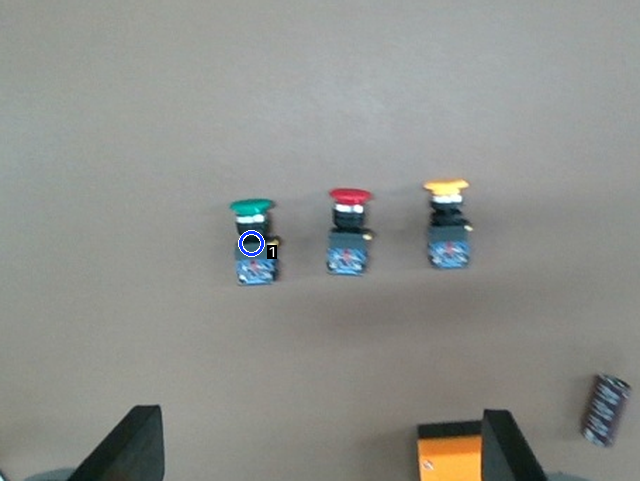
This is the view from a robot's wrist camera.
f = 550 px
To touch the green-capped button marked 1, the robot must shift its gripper 9.0 cm to the left, 0.3 cm up and 34.5 cm forward.
